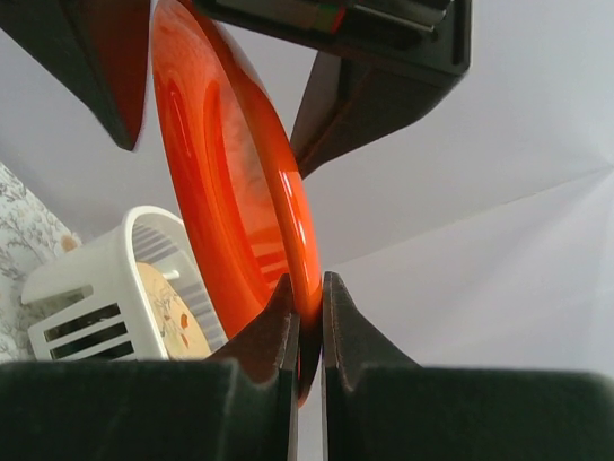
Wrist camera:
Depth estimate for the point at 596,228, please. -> ~775 mm.
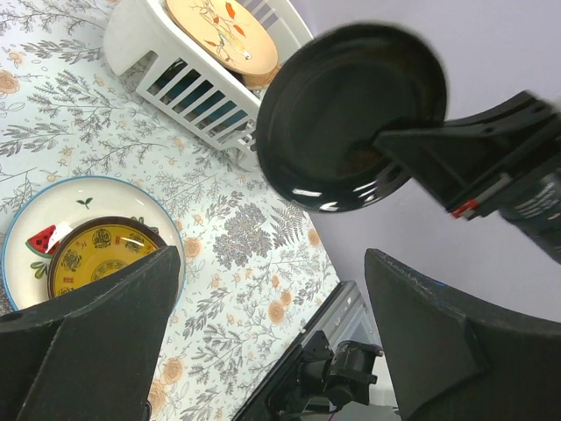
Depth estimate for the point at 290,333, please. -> ~629 mm.
